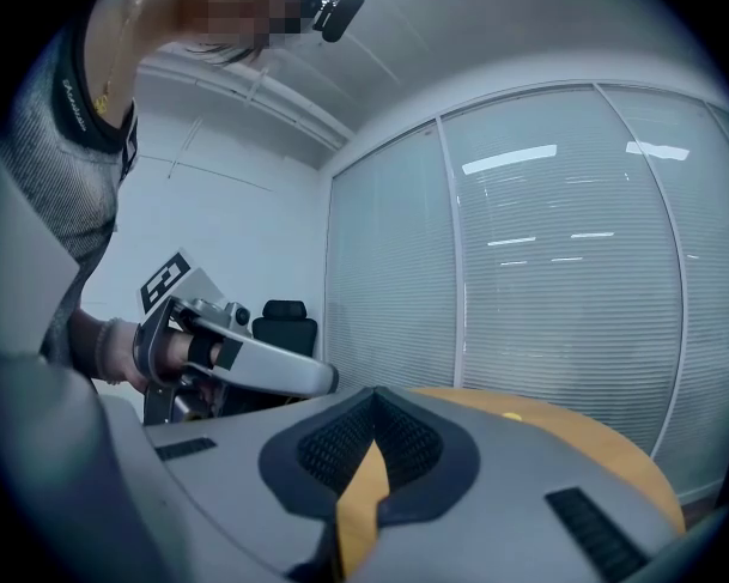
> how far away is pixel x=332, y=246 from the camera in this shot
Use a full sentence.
The distance between the lens and pixel x=332, y=246 is 154.3 cm.
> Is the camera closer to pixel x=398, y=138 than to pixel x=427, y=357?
Nope
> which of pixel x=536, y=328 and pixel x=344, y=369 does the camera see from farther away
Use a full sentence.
Checking pixel x=536, y=328 against pixel x=344, y=369, the farther from the camera turns out to be pixel x=344, y=369.
